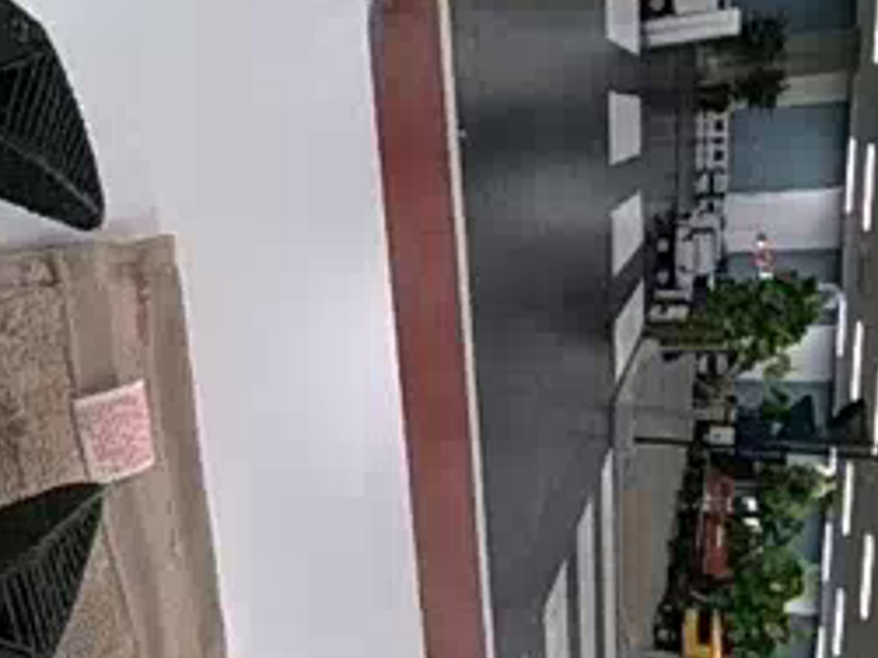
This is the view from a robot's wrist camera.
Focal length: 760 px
narrower than 30 mm, the tag seen at (113,428)?
(a) Yes
(b) No
Answer: a
Give me the range from the camera to the tag seen at (113,428).
(a) 116 mm
(b) 60 mm
(c) 222 mm
Answer: c
